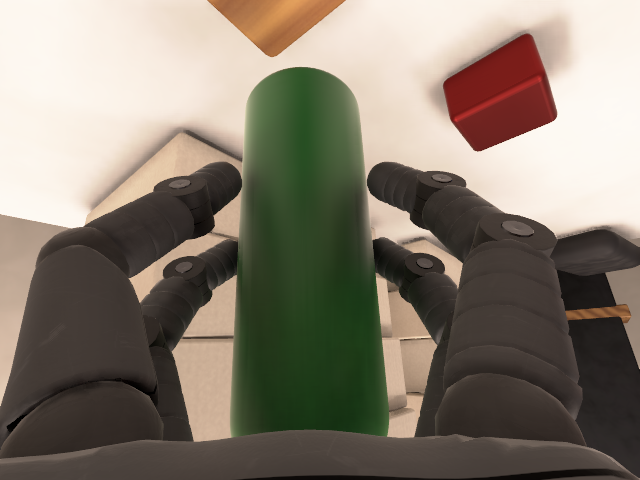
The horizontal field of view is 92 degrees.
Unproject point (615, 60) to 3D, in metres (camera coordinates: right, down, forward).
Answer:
(0.326, -0.198, 0.343)

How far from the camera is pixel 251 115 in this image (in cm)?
14.1

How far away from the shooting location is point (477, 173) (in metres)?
0.560

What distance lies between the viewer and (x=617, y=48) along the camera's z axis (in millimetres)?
329

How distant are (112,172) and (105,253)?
0.534m

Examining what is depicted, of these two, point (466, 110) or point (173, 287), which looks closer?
point (173, 287)

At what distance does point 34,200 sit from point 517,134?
802 millimetres

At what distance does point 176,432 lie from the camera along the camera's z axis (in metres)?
0.075

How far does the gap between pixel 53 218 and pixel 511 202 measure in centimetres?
99.1

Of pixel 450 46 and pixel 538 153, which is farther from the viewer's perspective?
pixel 538 153

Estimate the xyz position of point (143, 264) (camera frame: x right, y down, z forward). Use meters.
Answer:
(-0.048, 0.007, 0.084)

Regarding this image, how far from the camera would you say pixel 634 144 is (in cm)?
49.5

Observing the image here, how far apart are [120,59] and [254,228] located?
0.322 metres

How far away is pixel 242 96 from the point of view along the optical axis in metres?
0.369

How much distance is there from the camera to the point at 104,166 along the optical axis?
0.492 m

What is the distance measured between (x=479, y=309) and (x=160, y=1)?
0.345m

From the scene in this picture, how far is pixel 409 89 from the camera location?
14.56 inches

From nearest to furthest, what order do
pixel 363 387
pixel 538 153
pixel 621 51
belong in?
pixel 363 387, pixel 621 51, pixel 538 153

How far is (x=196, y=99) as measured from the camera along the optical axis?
371mm

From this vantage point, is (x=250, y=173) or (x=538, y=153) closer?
(x=250, y=173)

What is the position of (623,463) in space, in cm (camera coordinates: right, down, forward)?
(108.8, 80.1, 111.4)

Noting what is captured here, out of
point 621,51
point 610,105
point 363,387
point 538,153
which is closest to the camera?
point 363,387

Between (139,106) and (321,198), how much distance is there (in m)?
0.372
